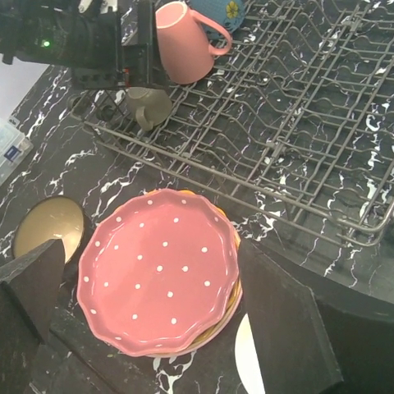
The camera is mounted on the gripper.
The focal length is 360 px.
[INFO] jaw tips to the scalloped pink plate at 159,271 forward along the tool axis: 0.121 m
